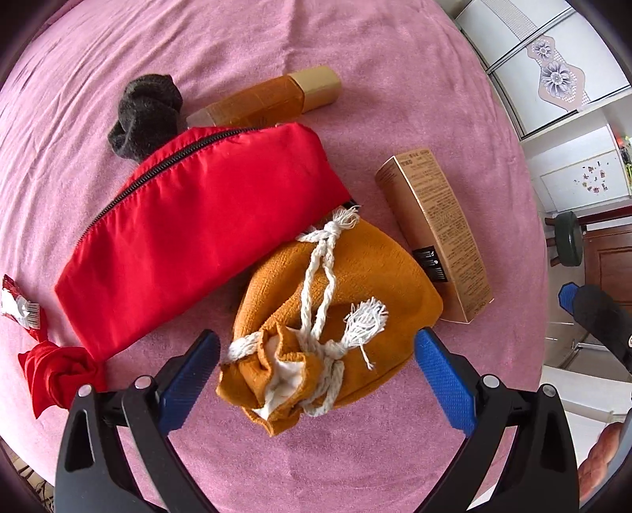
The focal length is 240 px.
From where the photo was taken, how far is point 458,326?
18.0 cm

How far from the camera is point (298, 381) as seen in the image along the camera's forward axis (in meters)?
0.080

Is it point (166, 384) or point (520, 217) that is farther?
point (520, 217)

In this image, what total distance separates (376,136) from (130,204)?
0.185m

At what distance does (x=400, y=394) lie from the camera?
0.165 m

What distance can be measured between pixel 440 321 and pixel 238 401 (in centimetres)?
16.2

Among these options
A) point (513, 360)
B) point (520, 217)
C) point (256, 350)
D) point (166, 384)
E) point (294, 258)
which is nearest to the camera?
point (166, 384)

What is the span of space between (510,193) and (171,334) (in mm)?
374

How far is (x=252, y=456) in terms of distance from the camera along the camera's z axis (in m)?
0.142

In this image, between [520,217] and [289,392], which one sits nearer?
[289,392]

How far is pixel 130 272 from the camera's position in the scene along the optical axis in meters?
0.099

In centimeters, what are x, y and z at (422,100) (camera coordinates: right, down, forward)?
(11.1, -17.2, 19.6)

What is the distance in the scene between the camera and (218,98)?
0.507 feet

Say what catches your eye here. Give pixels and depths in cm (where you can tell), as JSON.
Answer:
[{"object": "red crumpled cloth", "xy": [59, 375]}, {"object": "amber bottle", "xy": [268, 98], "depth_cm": 13.7}, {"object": "red candy wrapper", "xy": [20, 308]}, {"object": "green stool", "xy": [569, 240]}, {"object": "orange drawstring bag", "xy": [339, 316]}, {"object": "gold carton", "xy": [434, 233], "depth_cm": 14.2}]

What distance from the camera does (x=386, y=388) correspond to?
0.535ft

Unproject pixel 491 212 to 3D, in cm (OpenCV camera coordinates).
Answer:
(18.4, -5.5, 20.5)

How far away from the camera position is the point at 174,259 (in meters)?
0.104

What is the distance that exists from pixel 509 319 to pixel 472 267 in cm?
13.2
